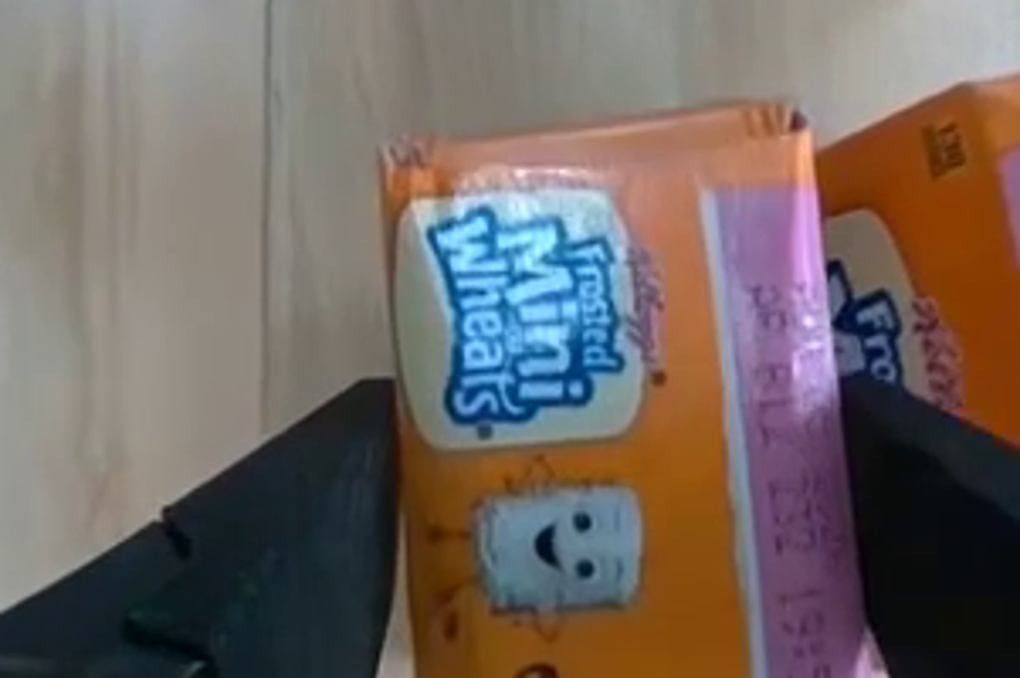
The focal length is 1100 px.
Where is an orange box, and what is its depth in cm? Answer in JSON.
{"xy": [645, 676], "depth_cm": 9.3}
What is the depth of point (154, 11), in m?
0.359
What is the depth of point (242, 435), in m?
0.345
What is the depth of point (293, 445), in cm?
8.9
